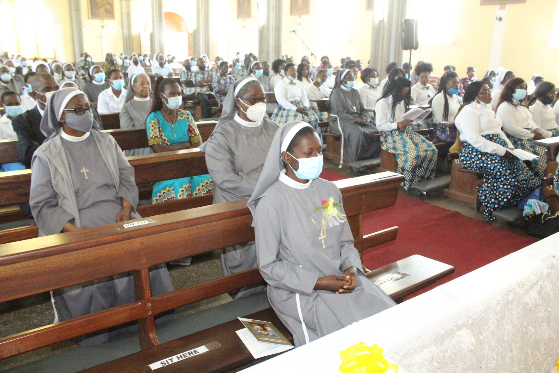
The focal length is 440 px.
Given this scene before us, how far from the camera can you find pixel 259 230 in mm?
1927

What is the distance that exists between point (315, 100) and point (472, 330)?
6.75m

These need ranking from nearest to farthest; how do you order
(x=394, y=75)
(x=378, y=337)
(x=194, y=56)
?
1. (x=378, y=337)
2. (x=394, y=75)
3. (x=194, y=56)

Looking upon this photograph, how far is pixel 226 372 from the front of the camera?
197cm

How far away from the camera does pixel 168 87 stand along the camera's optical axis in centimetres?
364

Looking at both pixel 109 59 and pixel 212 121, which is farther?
pixel 109 59

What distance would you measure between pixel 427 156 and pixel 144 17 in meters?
24.4

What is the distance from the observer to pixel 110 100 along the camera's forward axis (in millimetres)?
6211

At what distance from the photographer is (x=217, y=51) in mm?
27734

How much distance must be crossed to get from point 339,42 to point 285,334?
19559 mm

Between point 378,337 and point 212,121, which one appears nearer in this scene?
point 378,337

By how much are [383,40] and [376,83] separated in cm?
526

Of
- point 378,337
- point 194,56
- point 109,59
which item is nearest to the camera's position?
point 378,337

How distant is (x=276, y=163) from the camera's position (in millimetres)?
1992

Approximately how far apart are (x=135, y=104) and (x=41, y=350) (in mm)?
2924

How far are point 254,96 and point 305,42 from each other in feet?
67.1

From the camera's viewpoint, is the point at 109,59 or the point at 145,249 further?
the point at 109,59

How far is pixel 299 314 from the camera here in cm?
190

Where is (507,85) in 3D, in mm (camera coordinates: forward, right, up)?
(4832, 2523, 1114)

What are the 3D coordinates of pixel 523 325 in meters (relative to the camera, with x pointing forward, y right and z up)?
(1.36, 0.76, -0.44)

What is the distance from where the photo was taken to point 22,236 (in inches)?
105

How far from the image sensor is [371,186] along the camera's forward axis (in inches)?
101

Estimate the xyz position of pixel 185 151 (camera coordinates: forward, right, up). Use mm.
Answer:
(3299, -714, 265)
